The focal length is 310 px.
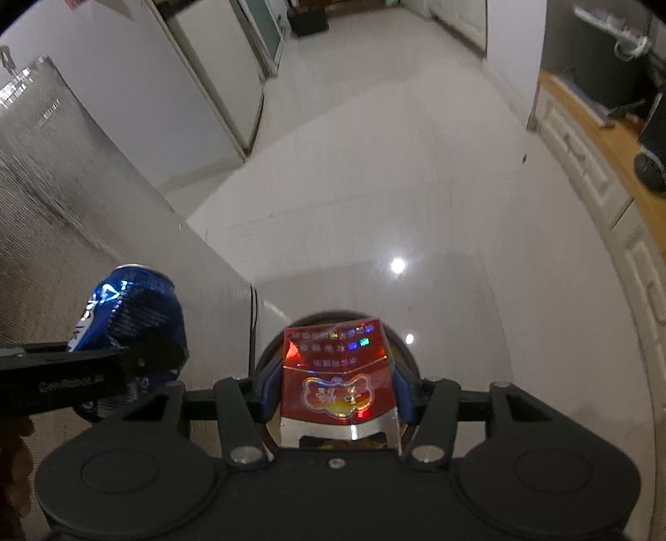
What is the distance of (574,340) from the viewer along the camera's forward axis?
57.9 cm

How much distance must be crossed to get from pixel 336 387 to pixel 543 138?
113.9cm

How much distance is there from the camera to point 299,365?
12.7 cm

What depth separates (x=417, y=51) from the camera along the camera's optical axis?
1.241 m

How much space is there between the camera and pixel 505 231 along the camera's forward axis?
2.410 feet

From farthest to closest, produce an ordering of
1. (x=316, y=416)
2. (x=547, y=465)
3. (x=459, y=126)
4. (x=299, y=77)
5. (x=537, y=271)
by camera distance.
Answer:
(x=299, y=77), (x=459, y=126), (x=537, y=271), (x=316, y=416), (x=547, y=465)

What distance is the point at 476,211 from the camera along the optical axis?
77.7cm

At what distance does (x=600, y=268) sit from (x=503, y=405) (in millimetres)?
864

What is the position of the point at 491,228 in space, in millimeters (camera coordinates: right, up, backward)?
(400, 161, -746)

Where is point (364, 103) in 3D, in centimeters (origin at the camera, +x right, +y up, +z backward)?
(9.2, 74.9, -109.0)

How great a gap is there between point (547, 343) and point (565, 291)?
149 mm

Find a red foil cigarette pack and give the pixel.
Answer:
(337,374)

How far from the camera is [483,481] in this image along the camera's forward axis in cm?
4.4

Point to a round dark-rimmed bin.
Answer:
[406, 349]

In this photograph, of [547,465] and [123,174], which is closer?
[547,465]

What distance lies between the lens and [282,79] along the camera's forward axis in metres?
1.353

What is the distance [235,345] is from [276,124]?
0.958 m

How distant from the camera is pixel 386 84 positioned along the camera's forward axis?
1.131 m

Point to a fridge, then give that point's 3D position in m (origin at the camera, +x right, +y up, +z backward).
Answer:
[200,95], at (-0.456, 0.624, -0.781)

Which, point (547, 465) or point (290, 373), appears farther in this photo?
point (290, 373)
